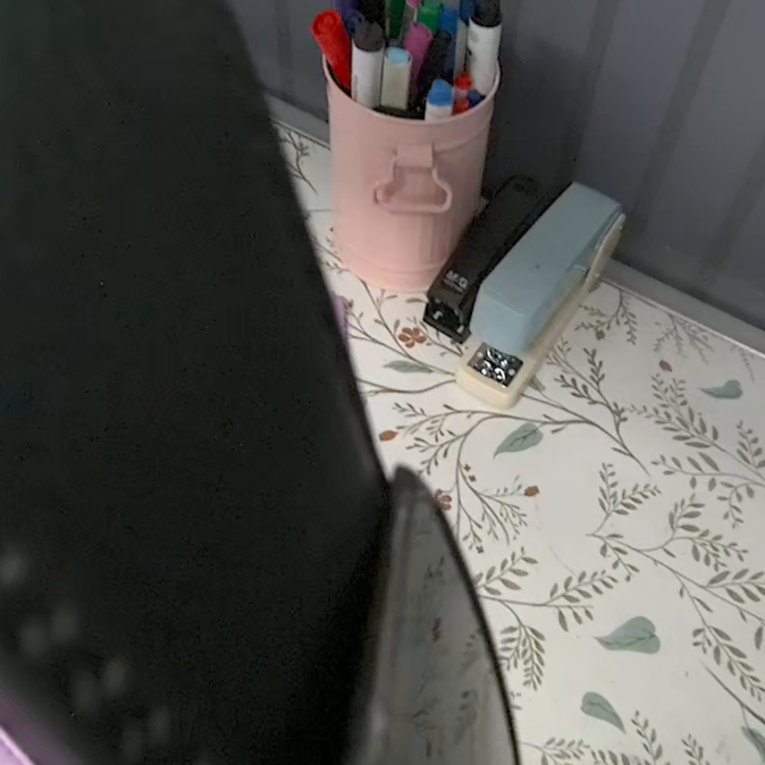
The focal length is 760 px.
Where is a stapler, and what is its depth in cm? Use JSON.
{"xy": [553, 263], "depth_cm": 41.8}
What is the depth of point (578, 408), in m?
0.446
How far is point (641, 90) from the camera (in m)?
0.446
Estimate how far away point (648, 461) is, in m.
0.434
